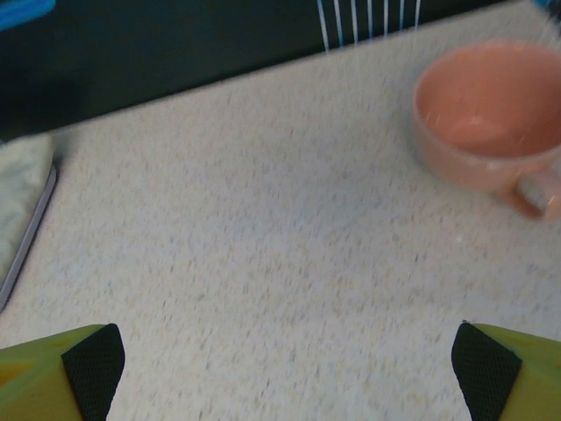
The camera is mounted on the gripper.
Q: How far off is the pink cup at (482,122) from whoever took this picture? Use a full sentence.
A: The z-distance from the camera to the pink cup at (482,122) is 30.0 centimetres.
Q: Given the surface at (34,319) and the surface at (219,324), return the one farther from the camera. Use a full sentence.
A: Between the surface at (34,319) and the surface at (219,324), the one lying at greater depth is the surface at (34,319).
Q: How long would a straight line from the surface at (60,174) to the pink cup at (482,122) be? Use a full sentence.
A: The Euclidean distance from the surface at (60,174) to the pink cup at (482,122) measures 49.5 centimetres.
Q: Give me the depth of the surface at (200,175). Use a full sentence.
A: The surface at (200,175) appears at a camera distance of 38.9 centimetres.
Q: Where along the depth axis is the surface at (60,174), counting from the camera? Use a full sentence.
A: The range from the camera to the surface at (60,174) is 45.2 centimetres.
